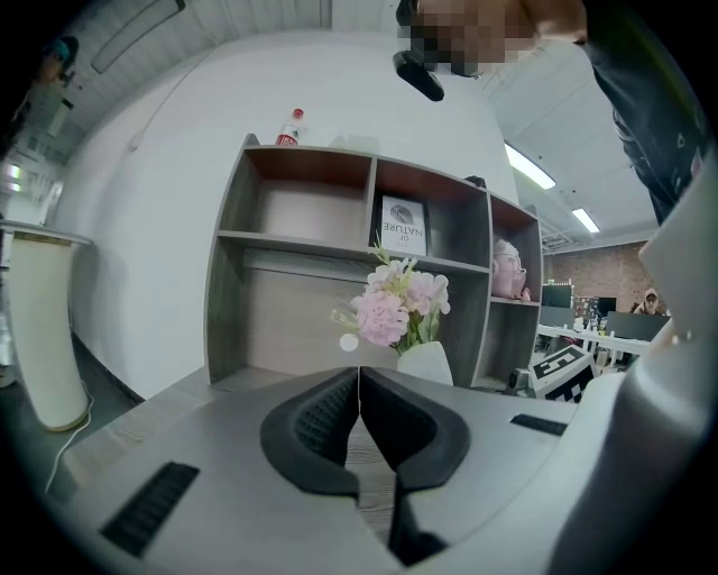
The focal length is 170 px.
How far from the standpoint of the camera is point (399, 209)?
435 mm

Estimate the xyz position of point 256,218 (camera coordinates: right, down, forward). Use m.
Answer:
(-0.284, -0.187, 0.402)

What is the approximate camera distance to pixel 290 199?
419mm

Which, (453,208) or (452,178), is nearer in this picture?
(452,178)

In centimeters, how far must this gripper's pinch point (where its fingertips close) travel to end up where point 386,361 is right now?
37.4

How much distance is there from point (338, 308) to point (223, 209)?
0.349 metres

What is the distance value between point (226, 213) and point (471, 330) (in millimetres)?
635

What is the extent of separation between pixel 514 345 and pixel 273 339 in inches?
30.89

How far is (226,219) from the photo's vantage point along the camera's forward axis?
11.49 inches

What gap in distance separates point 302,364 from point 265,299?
0.653 ft

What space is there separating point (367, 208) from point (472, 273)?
0.296 metres

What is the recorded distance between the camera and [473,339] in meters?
0.365

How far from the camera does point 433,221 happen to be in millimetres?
469

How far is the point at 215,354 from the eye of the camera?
29.1cm

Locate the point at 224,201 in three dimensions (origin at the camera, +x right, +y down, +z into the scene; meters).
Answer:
(-0.283, -0.178, 0.276)

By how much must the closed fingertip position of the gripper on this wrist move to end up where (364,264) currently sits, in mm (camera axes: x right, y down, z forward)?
(1, -110, 316)

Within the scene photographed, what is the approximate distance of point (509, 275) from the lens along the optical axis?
36.3 centimetres

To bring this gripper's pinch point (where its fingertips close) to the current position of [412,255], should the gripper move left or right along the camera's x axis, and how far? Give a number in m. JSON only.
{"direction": "right", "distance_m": 0.095}

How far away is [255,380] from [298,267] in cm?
29.9

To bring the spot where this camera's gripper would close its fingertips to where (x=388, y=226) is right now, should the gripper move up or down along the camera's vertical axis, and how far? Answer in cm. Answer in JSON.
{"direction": "up", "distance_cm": 20.8}

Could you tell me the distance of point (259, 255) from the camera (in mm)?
393

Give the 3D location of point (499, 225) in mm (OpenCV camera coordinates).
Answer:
(503, -223, 490)

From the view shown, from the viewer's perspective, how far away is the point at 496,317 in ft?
1.647
